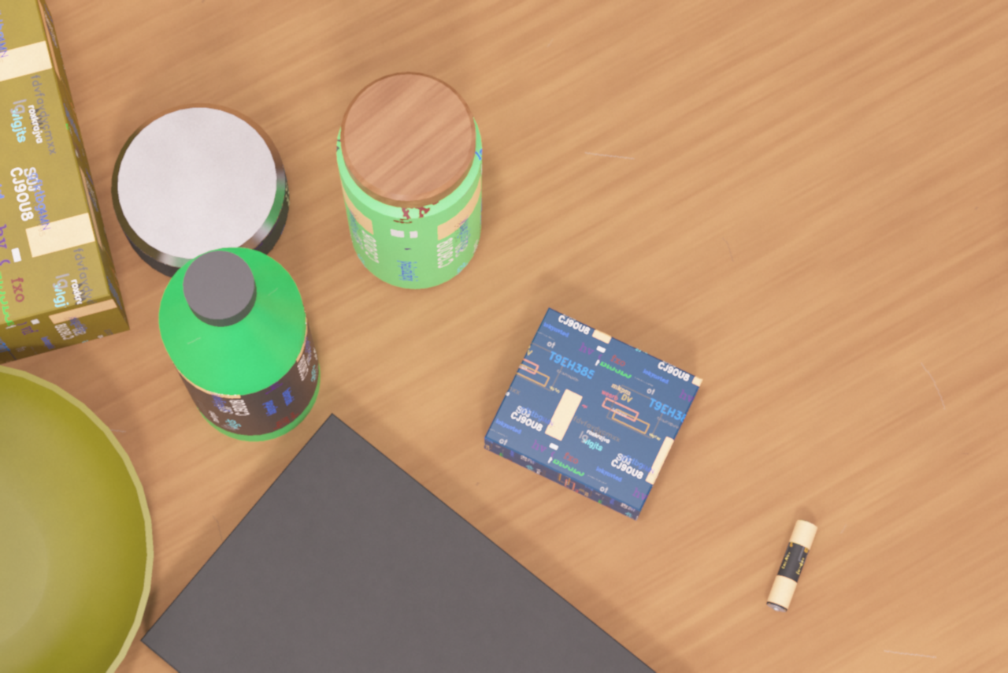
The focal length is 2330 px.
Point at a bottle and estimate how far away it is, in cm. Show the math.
Position in the image: (241, 343)
Opposite edges: (177, 371), (306, 317)
Size in the image = sqrt((306 - 177)^2 + (371 - 317)^2) = 140 px
True size: about 6.1 cm
Depth = focal length * true size / size in the image = 2330 * 6.1 / 140 = 101.5 cm
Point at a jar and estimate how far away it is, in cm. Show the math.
Position in the image: (411, 179)
Opposite edges: (341, 180), (481, 180)
Size in the image = 481 - 341 = 140 px
True size: about 6.3 cm
Depth = focal length * true size / size in the image = 2330 * 6.3 / 140 = 104.8 cm
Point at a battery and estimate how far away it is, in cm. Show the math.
Position in the image: (791, 566)
Opposite edges: (775, 611), (808, 521)
Size in the image = sqrt((808 - 775)^2 + (611 - 521)^2) = 96 px
True size: about 4.6 cm
Depth = focal length * true size / size in the image = 2330 * 4.6 / 96 = 111.6 cm
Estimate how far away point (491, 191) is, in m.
1.171
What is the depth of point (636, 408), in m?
1.116
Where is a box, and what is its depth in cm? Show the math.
Position in the image: (591, 414)
Opposite edges: (514, 376), (670, 450)
Size in the image = sqrt((670 - 514)^2 + (450 - 376)^2) = 173 px
True size: about 8.2 cm
Depth = focal length * true size / size in the image = 2330 * 8.2 / 173 = 110.4 cm
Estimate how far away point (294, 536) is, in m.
1.102
